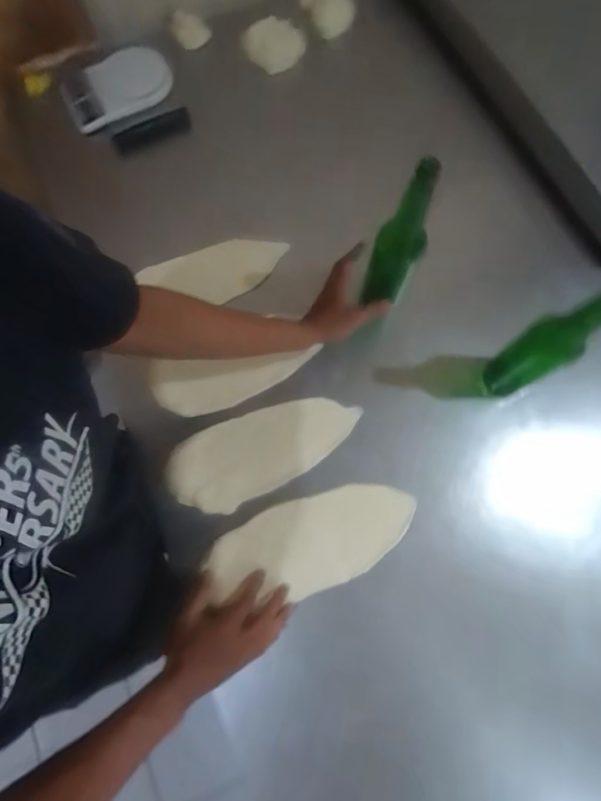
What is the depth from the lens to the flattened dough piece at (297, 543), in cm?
59.8
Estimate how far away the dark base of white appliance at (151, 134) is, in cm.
81.8
